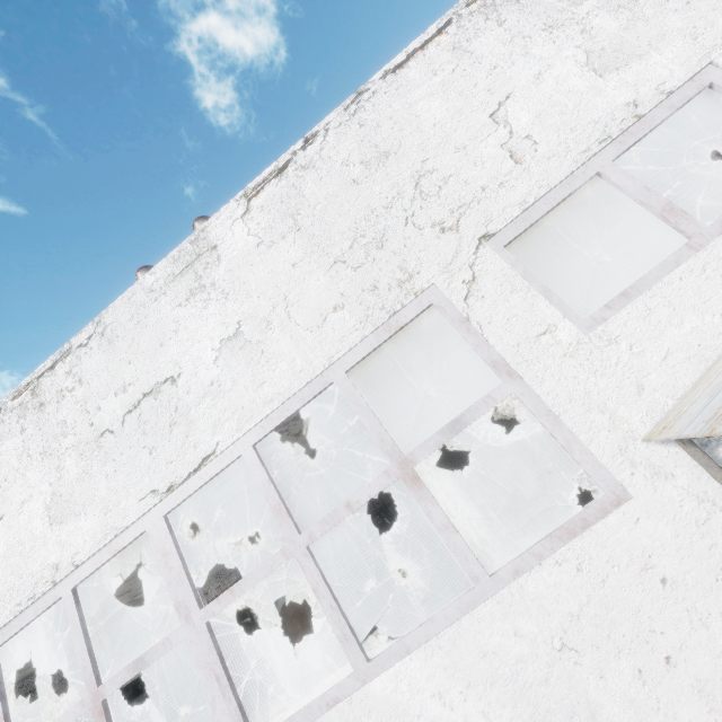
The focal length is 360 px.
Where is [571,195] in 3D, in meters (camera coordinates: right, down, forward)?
(2.12, -1.67, 3.64)

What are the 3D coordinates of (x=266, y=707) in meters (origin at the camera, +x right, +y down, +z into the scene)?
(-3.62, 13.35, 13.89)

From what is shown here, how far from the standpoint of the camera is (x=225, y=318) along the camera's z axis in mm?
4387

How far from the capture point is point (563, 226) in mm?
9820

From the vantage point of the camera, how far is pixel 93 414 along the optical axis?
4621 millimetres

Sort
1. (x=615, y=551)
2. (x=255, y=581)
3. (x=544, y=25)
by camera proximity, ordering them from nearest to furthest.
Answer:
(x=615, y=551) → (x=255, y=581) → (x=544, y=25)

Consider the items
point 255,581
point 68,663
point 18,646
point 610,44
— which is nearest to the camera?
point 255,581

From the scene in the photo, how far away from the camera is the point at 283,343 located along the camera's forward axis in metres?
4.07

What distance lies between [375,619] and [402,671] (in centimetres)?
717

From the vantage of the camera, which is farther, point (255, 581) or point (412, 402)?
point (412, 402)

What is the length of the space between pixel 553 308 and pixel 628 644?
8.67 ft

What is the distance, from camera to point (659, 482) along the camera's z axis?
9.17 ft

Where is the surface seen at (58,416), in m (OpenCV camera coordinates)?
(-4.02, 0.74, 4.79)

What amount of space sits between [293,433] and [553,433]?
8409 millimetres

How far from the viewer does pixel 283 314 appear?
13.6 ft

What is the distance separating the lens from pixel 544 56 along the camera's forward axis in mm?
3998

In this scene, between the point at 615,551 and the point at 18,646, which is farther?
the point at 18,646

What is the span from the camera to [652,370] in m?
2.99

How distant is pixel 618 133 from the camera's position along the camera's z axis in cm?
355

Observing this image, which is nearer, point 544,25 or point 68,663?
point 544,25

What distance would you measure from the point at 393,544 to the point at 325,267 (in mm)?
11690

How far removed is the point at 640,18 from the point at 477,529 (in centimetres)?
2009

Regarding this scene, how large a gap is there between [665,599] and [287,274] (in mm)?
4457
